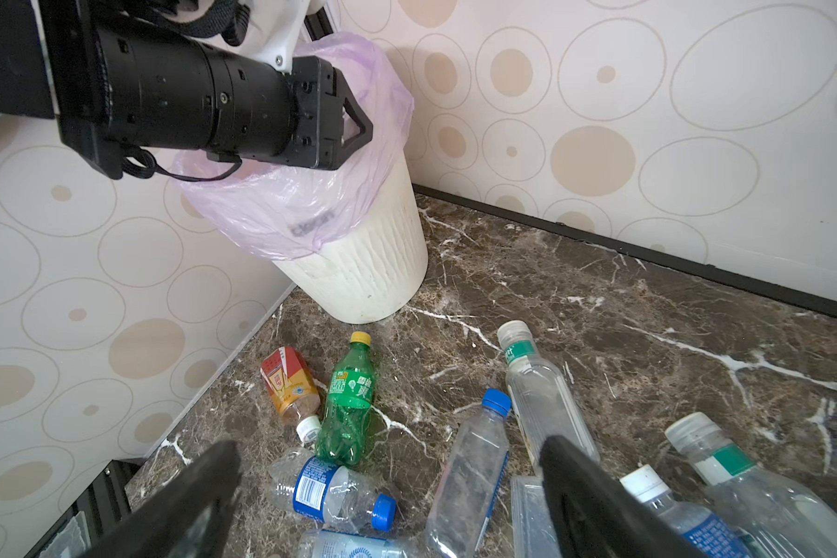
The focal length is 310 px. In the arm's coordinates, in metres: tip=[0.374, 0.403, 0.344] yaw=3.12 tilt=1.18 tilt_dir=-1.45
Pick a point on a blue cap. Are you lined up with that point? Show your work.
Blue cap: pixel (386, 504)
Where the gripper would land if lowered vertically: (482, 516)
Error right in the image ≈ -0.101 m
Error up in the image ≈ 0.014 m
Image right, in the arm's axes = (cos(yaw), sin(yaw)) = (cos(3.12), sin(3.12)) = (-1.000, 0.022)
Image up, in the arm's axes = (-sin(yaw), cos(yaw)) = (-0.022, -1.000)
Move = error right * image right + error up * image up = -0.101 * (-1.000, 0.022) + 0.014 * (-0.022, -1.000) = (0.101, -0.016) m
New position = tip + move = (0.374, 0.403) + (0.101, -0.016) = (0.475, 0.387) m
Length of the move = sqrt(0.101^2 + (-0.016)^2) = 0.102 m
Lined up (within 0.02 m)? 0.102 >= 0.02, so no
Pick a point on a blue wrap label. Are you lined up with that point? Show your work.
Blue wrap label: pixel (317, 473)
Where the gripper would land if lowered vertically: (482, 516)
Error right in the image ≈ -0.179 m
Error up in the image ≈ 0.044 m
Image right, in the arm's axes = (cos(yaw), sin(yaw)) = (cos(3.12), sin(3.12)) = (-1.000, 0.022)
Image up, in the arm's axes = (-sin(yaw), cos(yaw)) = (-0.022, -1.000)
Move = error right * image right + error up * image up = -0.179 * (-1.000, 0.022) + 0.044 * (-0.022, -1.000) = (0.178, -0.048) m
New position = tip + move = (0.374, 0.403) + (0.178, -0.048) = (0.552, 0.355) m
Length of the move = sqrt(0.178^2 + (-0.048)^2) = 0.184 m
Lined up (within 0.02 m)? 0.184 >= 0.02, so no
